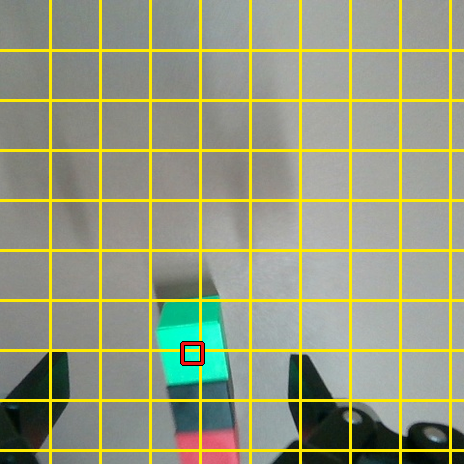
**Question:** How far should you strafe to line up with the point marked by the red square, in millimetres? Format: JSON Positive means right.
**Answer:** {"right_mm": 6}

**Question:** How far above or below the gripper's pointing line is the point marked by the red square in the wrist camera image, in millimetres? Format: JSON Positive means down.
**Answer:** {"down_mm": -9}

